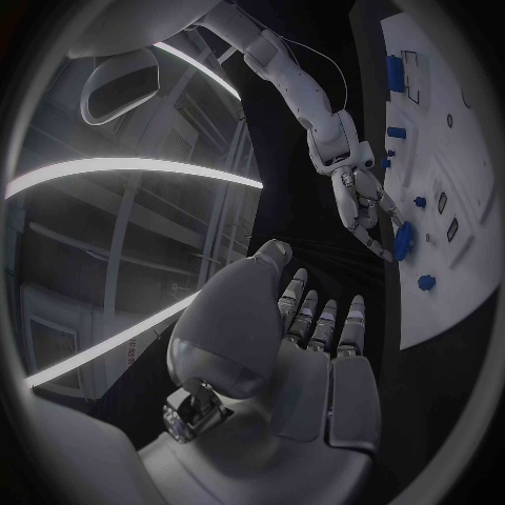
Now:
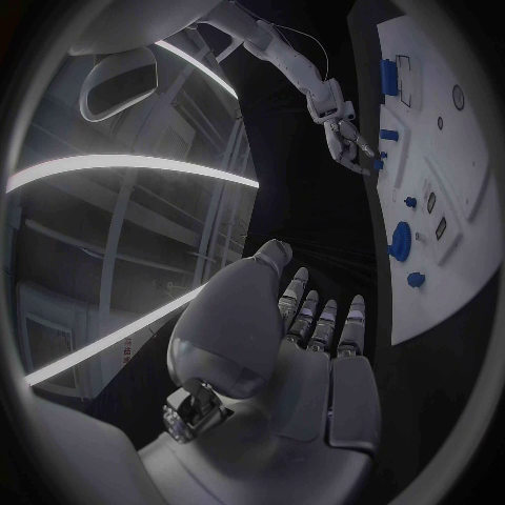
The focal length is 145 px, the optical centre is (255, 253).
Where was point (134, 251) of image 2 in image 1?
[138, 253]
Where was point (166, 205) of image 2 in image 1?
[170, 207]
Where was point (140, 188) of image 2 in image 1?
[144, 191]
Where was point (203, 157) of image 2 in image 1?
[207, 158]
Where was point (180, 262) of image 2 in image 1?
[184, 264]
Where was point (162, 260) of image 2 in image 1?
[166, 262]
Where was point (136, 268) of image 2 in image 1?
[140, 270]
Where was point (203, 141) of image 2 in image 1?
[206, 143]
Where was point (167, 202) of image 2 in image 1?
[171, 204]
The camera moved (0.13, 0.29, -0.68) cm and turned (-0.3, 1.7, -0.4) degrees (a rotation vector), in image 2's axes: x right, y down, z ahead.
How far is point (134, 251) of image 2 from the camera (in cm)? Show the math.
Match in image 1: (138, 253)
Lens distortion: too large to triangulate
Depth by eye ≈ 178.3 cm
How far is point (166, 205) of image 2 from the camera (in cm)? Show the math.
Match in image 1: (170, 207)
Lens distortion: too large to triangulate
Depth by eye ≈ 216.1 cm
